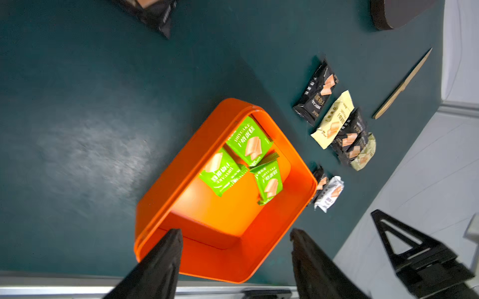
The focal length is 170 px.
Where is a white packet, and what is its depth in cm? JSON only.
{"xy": [326, 198], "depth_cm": 35.5}
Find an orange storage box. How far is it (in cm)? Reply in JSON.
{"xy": [233, 231], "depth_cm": 27.6}
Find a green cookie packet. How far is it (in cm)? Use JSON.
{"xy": [267, 173], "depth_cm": 24.6}
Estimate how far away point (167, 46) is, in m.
0.157
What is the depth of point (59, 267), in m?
0.177
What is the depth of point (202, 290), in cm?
28.8
